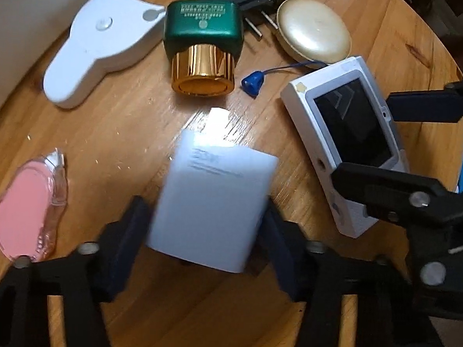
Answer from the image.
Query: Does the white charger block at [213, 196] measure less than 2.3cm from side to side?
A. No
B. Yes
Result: A
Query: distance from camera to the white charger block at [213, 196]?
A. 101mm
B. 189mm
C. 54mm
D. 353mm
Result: A
